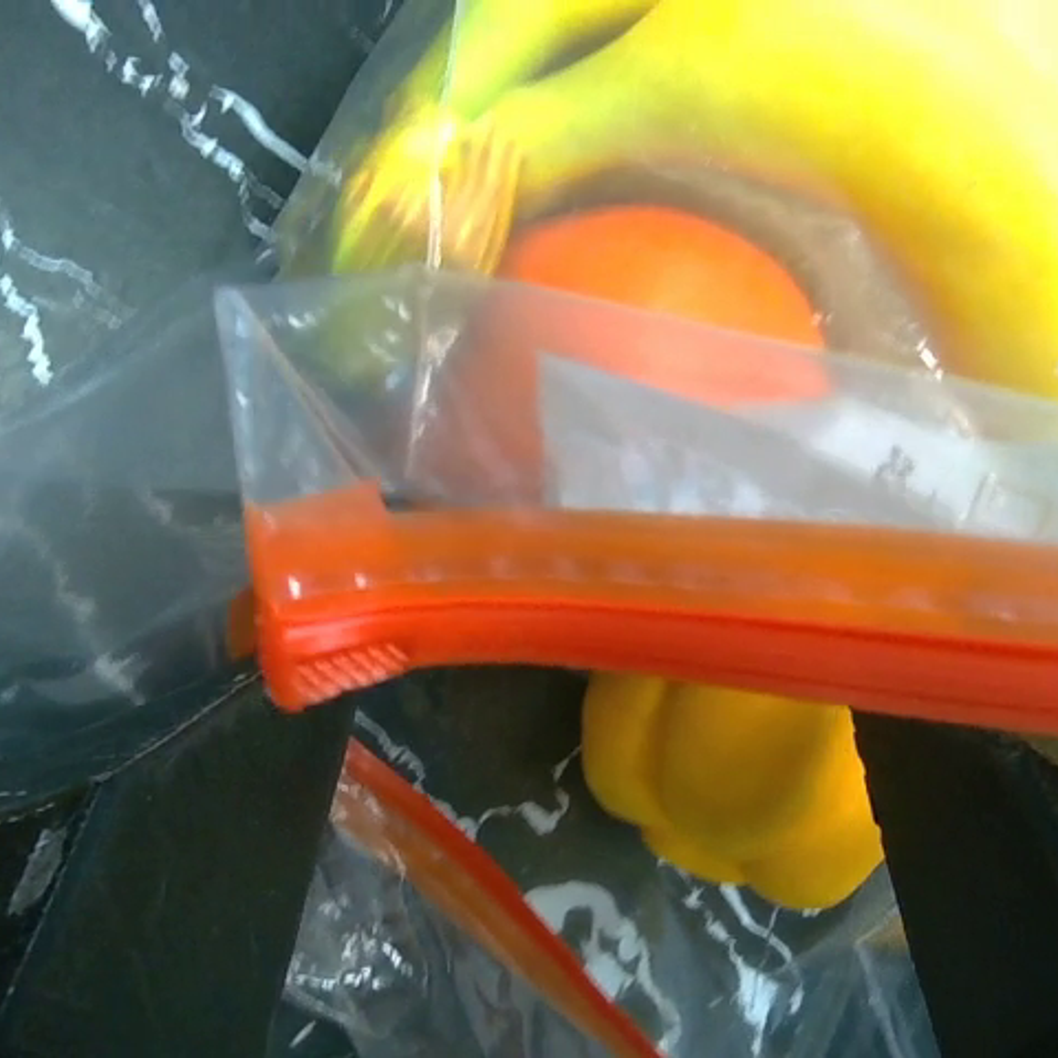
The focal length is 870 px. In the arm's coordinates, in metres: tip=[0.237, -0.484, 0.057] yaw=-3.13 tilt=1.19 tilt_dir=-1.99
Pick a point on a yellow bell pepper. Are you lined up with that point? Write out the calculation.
Yellow bell pepper: at (739, 783)
Where the gripper would land if lowered straight down: (463, 645)
Gap right in the picture ≈ 0.030 m
Gap up in the picture ≈ -0.026 m
Picture right, in the arm's axes = (cos(yaw), sin(yaw)) = (cos(-3.13), sin(-3.13)) = (-1.000, -0.012)
Picture up, in the arm's axes = (-sin(yaw), cos(yaw)) = (0.012, -1.000)
Move = gap right * picture right + gap up * picture up = 0.030 * (-1.000, -0.012) + (-0.026) * (0.012, -1.000) = (-0.030, 0.026) m
Goal = tip + move = (0.237, -0.484) + (-0.030, 0.026) = (0.207, -0.458) m
Length of the move = sqrt((-0.030)^2 + 0.026^2) = 0.040 m
Lined up (within 0.02 m)? 0.040 >= 0.02, so no
